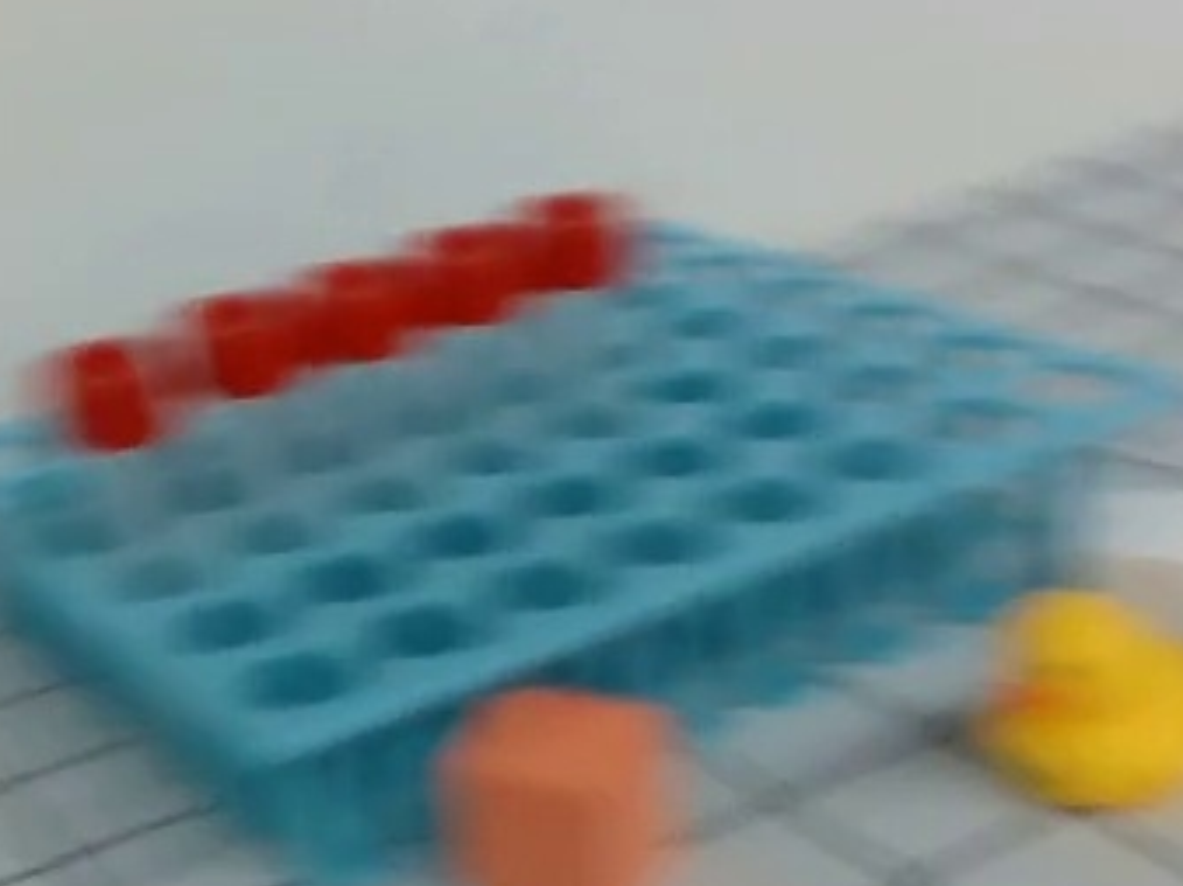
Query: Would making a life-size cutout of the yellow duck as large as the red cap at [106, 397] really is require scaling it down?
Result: Yes.
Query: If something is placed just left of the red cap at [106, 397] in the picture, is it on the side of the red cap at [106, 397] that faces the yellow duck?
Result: No.
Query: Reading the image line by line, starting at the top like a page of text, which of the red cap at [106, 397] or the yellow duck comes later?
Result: The yellow duck.
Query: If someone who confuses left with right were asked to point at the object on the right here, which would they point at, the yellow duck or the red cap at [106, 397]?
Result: The red cap.
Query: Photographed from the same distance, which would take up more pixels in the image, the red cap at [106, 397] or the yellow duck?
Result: The yellow duck.
